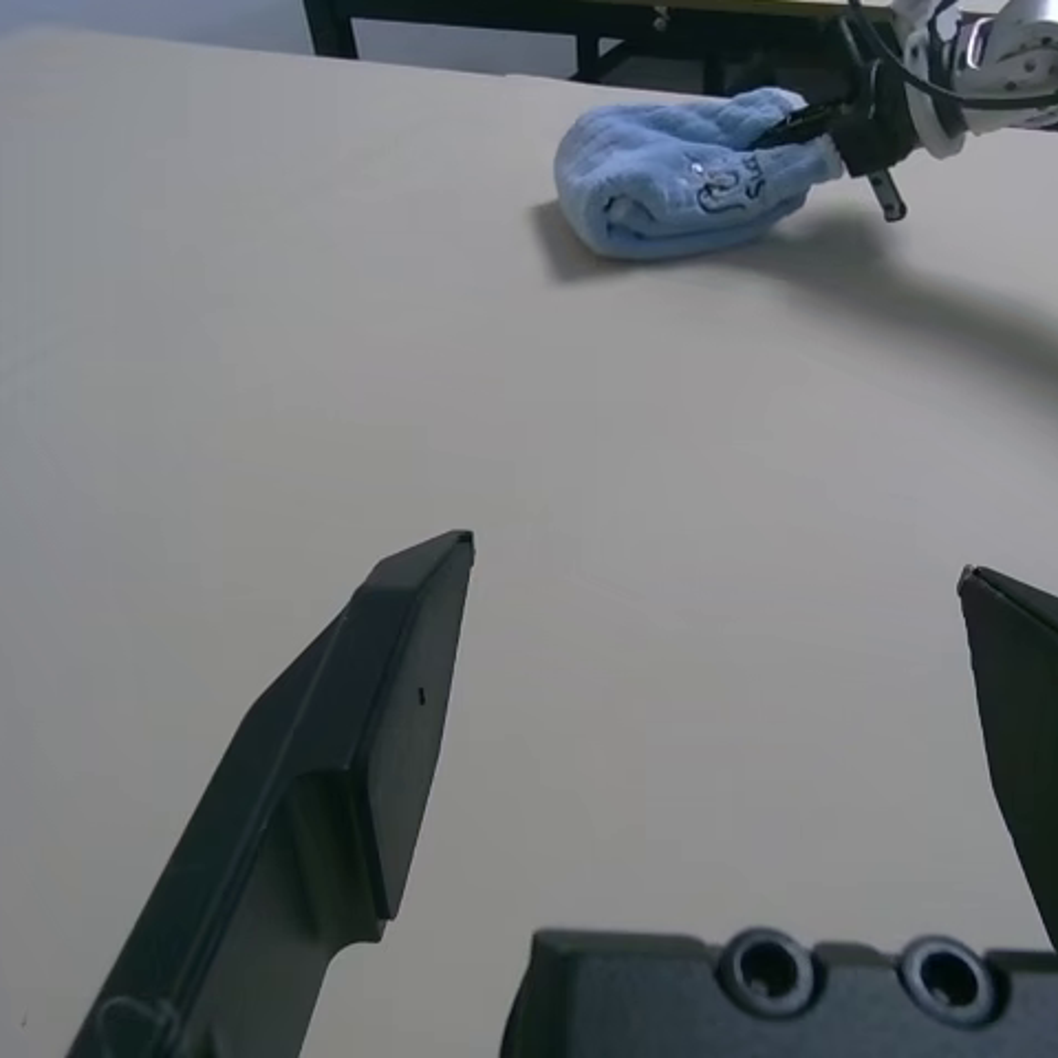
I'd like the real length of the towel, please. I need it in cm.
16.4 centimetres.
